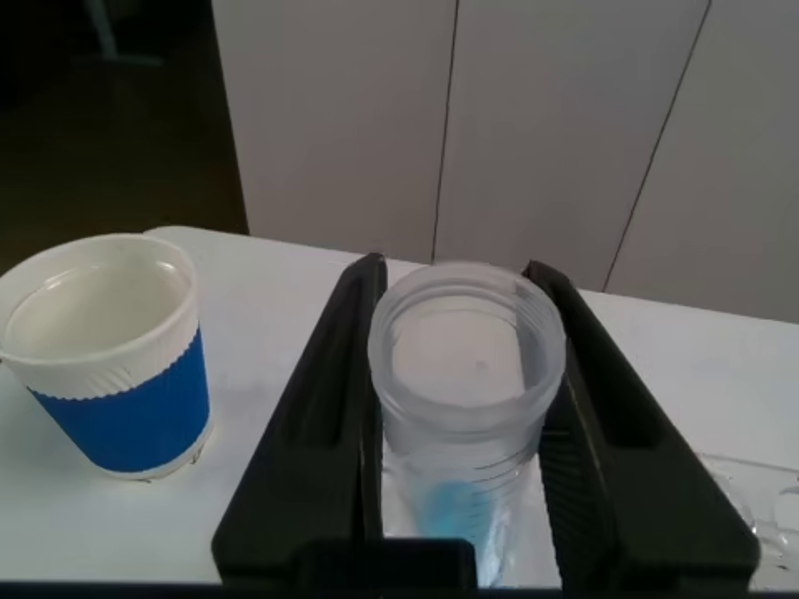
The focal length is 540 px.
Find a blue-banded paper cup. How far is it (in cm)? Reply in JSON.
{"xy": [85, 321], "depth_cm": 20.6}
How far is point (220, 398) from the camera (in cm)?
27.9
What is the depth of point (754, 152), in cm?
86.5
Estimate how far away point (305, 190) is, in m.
1.08
